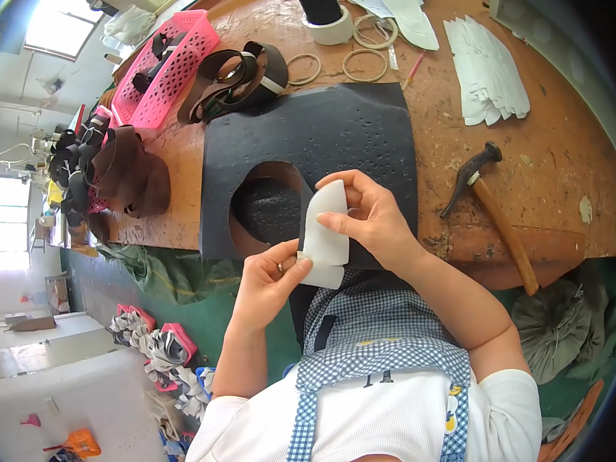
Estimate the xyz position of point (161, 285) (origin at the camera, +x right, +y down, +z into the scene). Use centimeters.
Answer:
(-59.5, 22.3, 81.8)

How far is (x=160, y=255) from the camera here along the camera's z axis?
79.5 centimetres

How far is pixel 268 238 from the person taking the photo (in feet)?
1.321

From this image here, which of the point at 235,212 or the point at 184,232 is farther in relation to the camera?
the point at 184,232

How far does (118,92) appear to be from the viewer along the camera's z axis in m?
0.529

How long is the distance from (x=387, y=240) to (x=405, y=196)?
0.126m

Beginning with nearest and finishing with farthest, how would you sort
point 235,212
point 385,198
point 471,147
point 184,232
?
point 385,198 → point 471,147 → point 235,212 → point 184,232

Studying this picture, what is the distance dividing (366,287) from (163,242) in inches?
19.95

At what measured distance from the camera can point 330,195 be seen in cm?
26.7

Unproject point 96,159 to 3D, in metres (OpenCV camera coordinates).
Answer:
(-0.503, -0.179, 0.377)

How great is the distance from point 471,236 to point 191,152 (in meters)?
0.600

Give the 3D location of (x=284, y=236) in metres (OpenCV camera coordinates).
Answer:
(-0.039, 0.009, 0.392)

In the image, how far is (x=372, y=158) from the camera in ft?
1.109

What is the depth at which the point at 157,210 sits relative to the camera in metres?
0.512

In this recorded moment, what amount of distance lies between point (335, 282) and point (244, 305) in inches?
4.75

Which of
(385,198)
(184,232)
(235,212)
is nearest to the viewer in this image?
(385,198)

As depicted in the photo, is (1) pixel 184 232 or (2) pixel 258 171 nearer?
(2) pixel 258 171

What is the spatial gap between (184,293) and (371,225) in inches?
35.73

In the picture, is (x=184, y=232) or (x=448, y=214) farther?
(x=184, y=232)

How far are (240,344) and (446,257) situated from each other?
31.8 centimetres

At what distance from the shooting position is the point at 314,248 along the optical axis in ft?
0.926

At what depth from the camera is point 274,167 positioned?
36.2cm

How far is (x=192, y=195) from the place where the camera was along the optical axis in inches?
19.46
